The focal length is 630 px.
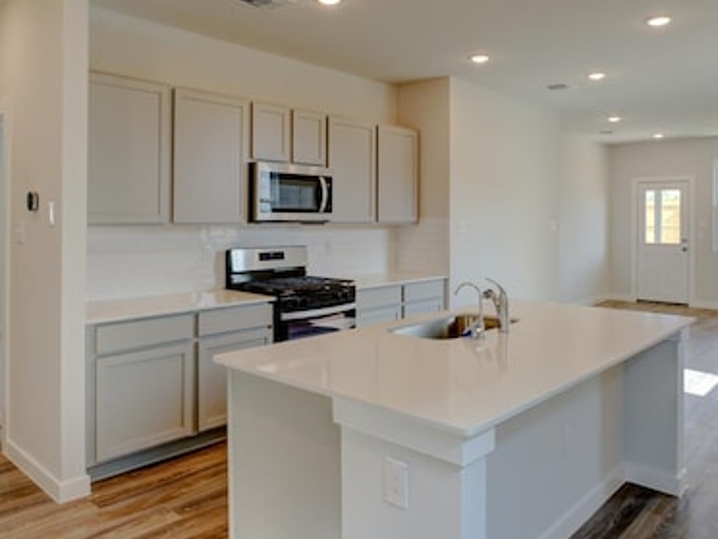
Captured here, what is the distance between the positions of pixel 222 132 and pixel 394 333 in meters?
1.91

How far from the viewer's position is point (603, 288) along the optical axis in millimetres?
10069

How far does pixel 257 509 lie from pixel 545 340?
1283 millimetres

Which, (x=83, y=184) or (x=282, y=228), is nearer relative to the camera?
(x=83, y=184)

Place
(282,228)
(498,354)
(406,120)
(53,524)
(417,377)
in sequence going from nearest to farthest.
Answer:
1. (417,377)
2. (498,354)
3. (53,524)
4. (282,228)
5. (406,120)

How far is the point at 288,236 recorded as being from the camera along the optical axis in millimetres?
4893

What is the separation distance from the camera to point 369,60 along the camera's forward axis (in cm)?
478

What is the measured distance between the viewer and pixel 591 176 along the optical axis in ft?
31.5

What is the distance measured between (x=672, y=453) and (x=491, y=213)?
316 cm

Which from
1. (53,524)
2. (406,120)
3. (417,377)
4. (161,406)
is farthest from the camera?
(406,120)

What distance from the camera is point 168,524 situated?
295 cm

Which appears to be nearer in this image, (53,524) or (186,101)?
(53,524)

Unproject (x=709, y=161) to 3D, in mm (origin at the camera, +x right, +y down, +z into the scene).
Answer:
(5144, -1605, 9038)

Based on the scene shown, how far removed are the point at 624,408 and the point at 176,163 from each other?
9.35 feet

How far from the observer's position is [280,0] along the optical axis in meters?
3.41

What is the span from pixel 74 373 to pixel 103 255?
98 centimetres

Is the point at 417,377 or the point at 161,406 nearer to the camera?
the point at 417,377

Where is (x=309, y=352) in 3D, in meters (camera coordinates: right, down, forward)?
(-0.18, 0.30, 2.40)

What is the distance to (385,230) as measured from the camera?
5.77 m

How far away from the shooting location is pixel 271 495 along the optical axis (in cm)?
229

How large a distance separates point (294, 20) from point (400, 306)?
7.75ft

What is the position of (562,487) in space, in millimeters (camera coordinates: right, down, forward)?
(873, 919, 2804)

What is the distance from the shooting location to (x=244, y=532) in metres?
2.43
